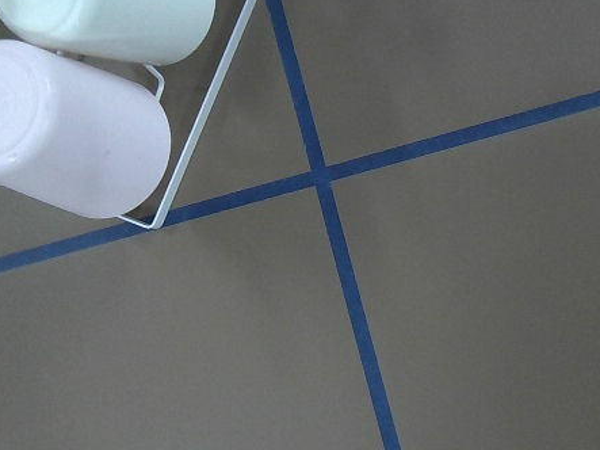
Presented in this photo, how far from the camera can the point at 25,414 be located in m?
0.43

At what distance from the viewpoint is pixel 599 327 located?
0.38 metres

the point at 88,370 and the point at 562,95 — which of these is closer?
the point at 562,95

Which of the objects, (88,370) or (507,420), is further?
(88,370)

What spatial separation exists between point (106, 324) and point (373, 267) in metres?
0.18

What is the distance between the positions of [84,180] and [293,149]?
153mm

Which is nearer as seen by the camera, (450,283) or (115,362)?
(450,283)

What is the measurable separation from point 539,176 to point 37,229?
331mm

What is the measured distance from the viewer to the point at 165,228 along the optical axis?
421 millimetres

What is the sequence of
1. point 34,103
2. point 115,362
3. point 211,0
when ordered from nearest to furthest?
point 34,103 → point 211,0 → point 115,362

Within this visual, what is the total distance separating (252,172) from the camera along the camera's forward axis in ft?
1.36

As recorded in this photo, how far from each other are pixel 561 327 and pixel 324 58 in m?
0.23

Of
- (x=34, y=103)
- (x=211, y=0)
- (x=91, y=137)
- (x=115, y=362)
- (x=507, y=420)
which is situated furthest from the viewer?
(x=115, y=362)

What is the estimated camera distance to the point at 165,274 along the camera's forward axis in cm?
42.0

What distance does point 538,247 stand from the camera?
15.19 inches

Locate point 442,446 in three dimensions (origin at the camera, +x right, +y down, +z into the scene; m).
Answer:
(0.089, 0.139, 0.390)

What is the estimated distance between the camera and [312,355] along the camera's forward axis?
404 mm

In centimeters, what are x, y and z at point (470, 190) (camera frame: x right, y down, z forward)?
(10.8, -2.2, 39.3)

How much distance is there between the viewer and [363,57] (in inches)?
15.99

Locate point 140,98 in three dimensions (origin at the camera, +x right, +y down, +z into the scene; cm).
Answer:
(-7.9, -6.3, 31.8)

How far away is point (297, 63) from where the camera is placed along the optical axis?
412 millimetres

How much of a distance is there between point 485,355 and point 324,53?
21.9 centimetres

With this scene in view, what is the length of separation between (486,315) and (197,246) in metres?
0.19
